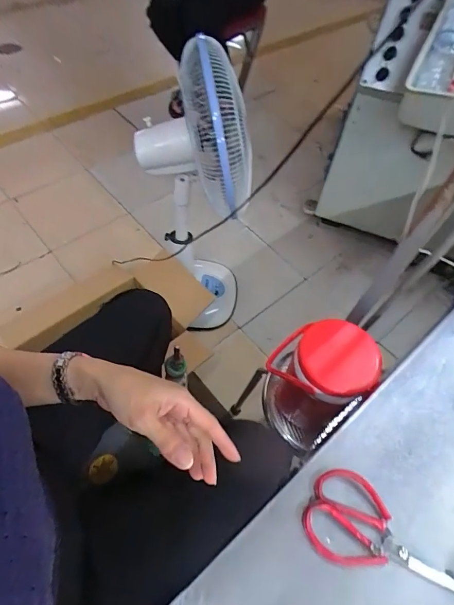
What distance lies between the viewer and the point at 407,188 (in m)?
1.466

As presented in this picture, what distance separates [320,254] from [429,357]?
45.55 inches

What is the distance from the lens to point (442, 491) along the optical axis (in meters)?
0.523

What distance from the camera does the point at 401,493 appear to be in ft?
1.690

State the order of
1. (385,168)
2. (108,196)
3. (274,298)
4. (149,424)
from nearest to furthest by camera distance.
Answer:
(149,424) → (385,168) → (274,298) → (108,196)

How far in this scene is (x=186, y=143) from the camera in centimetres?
92.9

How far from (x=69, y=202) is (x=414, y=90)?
1527 millimetres

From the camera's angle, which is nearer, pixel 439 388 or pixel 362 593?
pixel 362 593

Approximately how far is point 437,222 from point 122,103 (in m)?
2.097

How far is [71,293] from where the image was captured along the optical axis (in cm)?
153.6

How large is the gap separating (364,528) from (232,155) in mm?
762

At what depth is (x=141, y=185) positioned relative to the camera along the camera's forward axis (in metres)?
1.810

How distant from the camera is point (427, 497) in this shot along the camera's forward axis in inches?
20.33

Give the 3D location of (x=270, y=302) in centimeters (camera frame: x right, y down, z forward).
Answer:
(18.9, 0.1, 162.9)

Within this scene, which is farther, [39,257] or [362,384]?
[39,257]

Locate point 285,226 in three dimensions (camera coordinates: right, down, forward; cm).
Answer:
(29.1, -37.4, 184.9)

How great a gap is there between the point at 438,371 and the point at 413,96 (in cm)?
88.4

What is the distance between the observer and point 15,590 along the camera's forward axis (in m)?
0.209

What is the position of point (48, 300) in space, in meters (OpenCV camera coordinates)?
(-0.731, -0.009, 1.533)

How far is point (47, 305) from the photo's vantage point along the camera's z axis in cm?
151.7

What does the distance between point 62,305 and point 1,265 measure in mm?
362

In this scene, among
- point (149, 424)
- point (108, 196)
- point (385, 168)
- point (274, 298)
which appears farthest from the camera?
point (108, 196)
